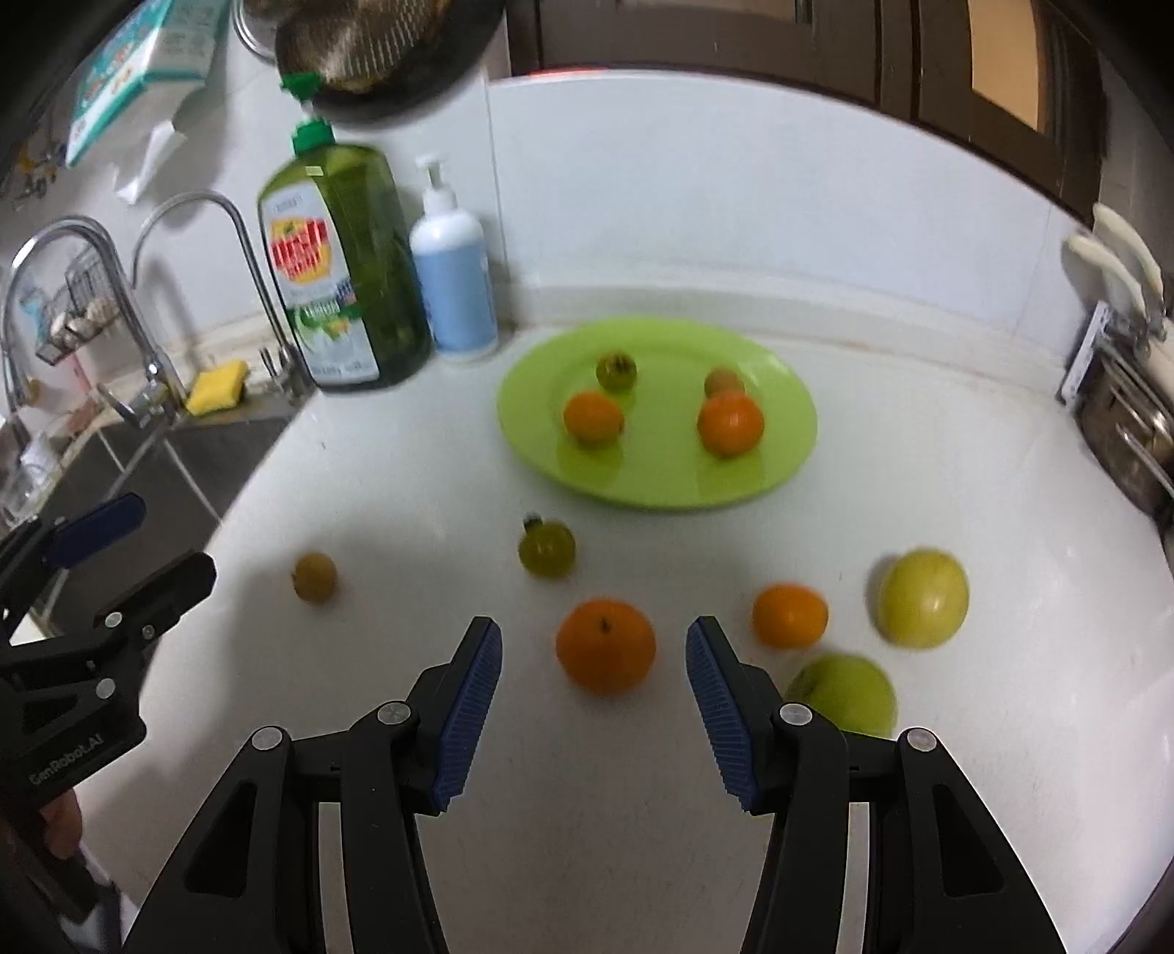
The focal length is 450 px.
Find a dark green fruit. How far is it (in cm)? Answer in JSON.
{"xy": [547, 549], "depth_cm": 21.5}
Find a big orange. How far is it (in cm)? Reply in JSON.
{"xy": [606, 644], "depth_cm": 16.8}
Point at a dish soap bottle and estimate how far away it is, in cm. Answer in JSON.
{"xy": [343, 283], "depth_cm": 27.8}
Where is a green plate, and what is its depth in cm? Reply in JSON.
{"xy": [786, 456], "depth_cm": 25.7}
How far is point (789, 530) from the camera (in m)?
0.242
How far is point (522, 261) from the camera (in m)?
0.385
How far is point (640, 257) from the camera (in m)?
0.373
